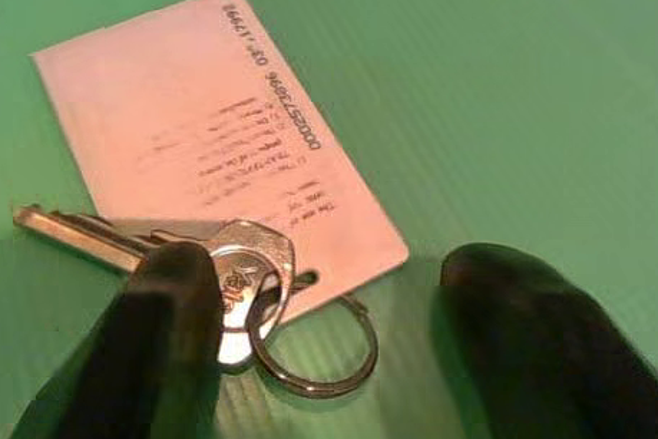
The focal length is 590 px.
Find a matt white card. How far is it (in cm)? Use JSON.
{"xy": [191, 124], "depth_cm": 12.5}
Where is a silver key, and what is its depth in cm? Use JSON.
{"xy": [248, 251], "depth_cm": 11.0}
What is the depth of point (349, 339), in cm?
10.8
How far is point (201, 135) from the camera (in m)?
0.12
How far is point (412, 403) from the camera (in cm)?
10.3
